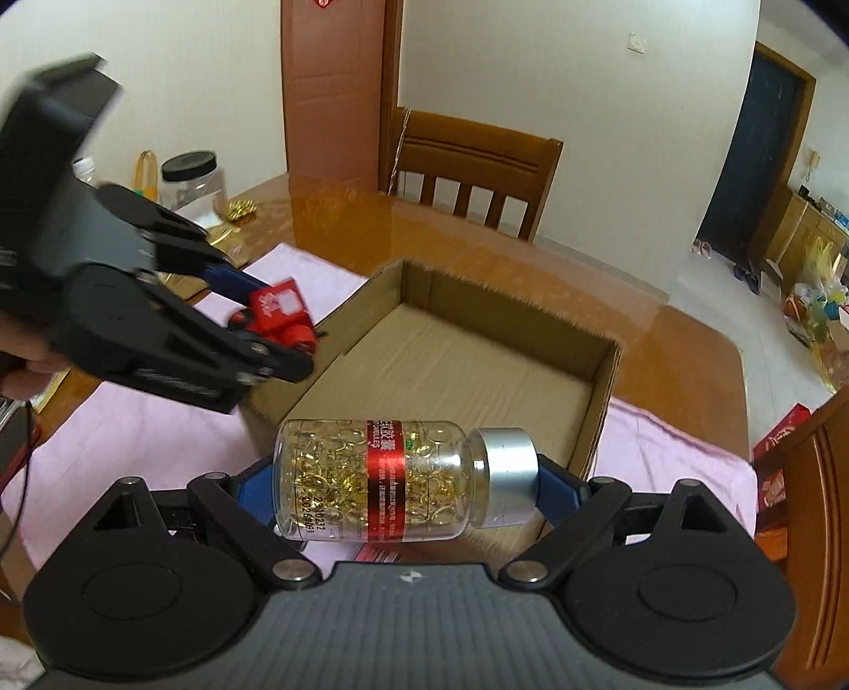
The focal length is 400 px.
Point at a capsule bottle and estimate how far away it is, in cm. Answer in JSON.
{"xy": [388, 481], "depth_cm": 11.0}
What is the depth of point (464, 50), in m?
1.544
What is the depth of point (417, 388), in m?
0.374
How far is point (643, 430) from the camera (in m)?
0.364
